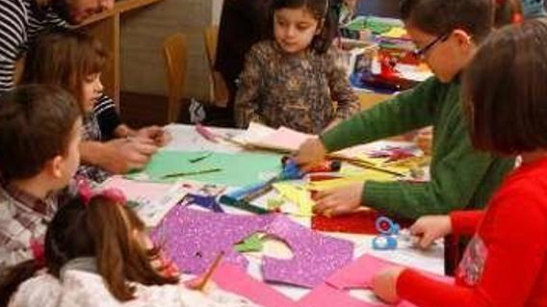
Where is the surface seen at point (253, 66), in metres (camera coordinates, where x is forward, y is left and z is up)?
(3.22, 0.07, 0.29)

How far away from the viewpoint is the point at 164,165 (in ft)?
8.35

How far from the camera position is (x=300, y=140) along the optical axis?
2729mm

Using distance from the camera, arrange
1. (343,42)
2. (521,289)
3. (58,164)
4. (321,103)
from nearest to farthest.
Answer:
(521,289), (58,164), (321,103), (343,42)

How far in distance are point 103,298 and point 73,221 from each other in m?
0.16

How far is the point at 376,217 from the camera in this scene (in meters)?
2.22

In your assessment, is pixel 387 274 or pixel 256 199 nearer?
pixel 387 274

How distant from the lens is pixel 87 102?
2521 mm

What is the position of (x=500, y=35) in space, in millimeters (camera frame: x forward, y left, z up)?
(1650, -389, 203)

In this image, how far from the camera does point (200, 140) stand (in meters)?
2.79

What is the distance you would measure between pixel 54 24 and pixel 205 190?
0.62 metres

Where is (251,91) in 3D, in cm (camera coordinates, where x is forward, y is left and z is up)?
(322, 7, 21)

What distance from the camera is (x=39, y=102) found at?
1957 millimetres

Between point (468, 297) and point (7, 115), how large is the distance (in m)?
0.98

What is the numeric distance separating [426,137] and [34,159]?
49.0 inches

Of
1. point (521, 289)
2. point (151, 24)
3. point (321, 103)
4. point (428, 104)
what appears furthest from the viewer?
point (151, 24)

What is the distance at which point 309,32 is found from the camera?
316 centimetres

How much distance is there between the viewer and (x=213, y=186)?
2.39 meters

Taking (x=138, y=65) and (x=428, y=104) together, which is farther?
(x=138, y=65)

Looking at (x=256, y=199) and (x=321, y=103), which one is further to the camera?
(x=321, y=103)

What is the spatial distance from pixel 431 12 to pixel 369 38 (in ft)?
7.79

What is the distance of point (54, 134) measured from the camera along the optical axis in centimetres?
195

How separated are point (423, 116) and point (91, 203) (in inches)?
46.8
